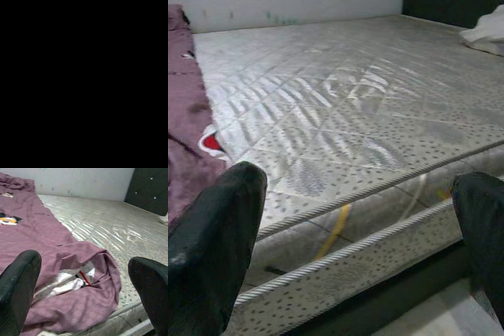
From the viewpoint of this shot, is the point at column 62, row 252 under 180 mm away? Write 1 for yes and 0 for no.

0

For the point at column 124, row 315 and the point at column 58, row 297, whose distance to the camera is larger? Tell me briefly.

The point at column 124, row 315 is more distant.

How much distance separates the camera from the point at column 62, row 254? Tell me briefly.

About 355 mm from the camera.

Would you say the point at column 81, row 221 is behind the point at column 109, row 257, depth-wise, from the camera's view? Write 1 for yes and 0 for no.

1

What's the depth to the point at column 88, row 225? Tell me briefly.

It's roughly 886 mm from the lens.

